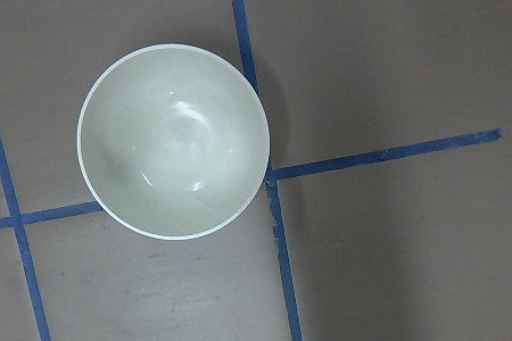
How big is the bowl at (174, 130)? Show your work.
Real size: about 15.5 cm
Edges: (173, 44), (173, 239)
Size in pixels = 239 - 44 = 195 px
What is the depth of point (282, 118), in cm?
47.1
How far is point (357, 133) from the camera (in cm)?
46.9
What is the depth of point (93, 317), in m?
0.51
